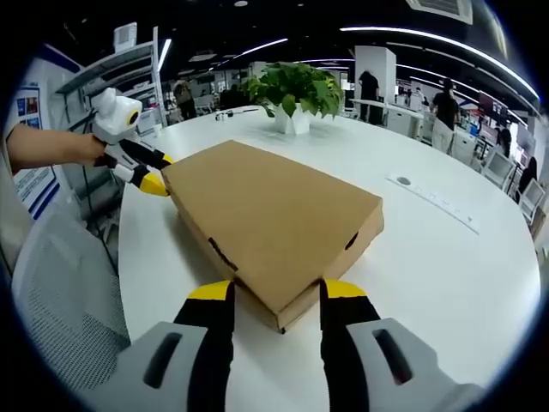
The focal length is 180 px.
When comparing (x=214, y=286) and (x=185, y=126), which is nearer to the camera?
(x=214, y=286)

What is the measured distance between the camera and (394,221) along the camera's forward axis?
0.863 ft

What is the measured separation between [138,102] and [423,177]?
666mm

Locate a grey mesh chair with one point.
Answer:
[61, 292]

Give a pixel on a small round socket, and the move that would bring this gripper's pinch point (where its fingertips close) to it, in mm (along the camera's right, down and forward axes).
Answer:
(403, 182), offset (304, -106, 234)

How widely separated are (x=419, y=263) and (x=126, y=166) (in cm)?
44.2

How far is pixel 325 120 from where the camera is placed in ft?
2.892

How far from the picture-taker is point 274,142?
0.597 metres

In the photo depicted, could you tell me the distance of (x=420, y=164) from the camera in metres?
0.451

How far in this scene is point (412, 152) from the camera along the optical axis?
21.04 inches

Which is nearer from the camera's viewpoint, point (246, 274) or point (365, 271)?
point (246, 274)

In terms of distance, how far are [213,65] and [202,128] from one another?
20.299 feet

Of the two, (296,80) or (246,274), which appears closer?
(246,274)

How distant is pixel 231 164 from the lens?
0.241 meters

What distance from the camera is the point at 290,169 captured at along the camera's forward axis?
0.216 meters

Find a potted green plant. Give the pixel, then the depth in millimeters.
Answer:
(296, 90), 523 millimeters

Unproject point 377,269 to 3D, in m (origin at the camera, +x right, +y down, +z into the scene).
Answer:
(0.134, 0.086, 0.198)

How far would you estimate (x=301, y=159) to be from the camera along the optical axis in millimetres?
473

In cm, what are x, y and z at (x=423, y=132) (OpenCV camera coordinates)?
(227.9, -108.6, 192.9)

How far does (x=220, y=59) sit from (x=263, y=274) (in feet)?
23.834
